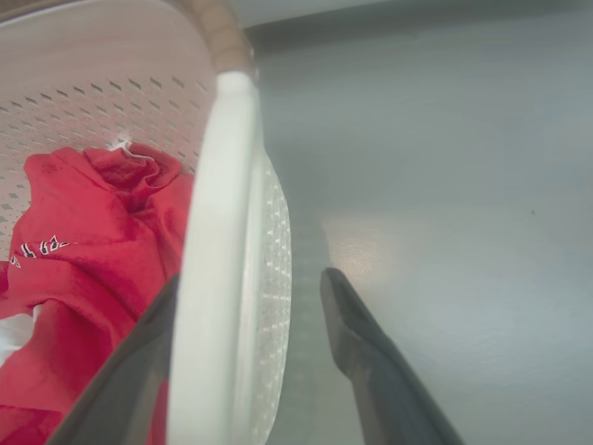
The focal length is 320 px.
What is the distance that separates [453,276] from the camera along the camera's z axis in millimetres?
187

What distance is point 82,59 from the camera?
0.158 metres

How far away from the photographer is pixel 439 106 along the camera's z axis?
20.6 cm

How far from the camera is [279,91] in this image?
24.4 cm

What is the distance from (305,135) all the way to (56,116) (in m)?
0.161

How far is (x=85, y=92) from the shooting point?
17.4 centimetres

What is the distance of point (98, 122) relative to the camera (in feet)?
0.627

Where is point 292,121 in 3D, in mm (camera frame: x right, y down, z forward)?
(-3, -71, 235)

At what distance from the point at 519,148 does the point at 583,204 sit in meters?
0.041

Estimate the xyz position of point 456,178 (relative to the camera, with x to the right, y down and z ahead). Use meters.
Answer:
(0.089, -0.024, 0.196)

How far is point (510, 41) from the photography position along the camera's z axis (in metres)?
0.203

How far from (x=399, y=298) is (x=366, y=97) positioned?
5.05 inches

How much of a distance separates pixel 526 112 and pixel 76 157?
0.870 ft

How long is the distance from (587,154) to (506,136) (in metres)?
0.038

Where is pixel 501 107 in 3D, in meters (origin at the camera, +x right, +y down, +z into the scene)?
(0.112, -0.063, 0.197)

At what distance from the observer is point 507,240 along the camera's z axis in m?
0.183

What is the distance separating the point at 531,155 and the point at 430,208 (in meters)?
0.055

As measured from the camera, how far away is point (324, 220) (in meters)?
0.214
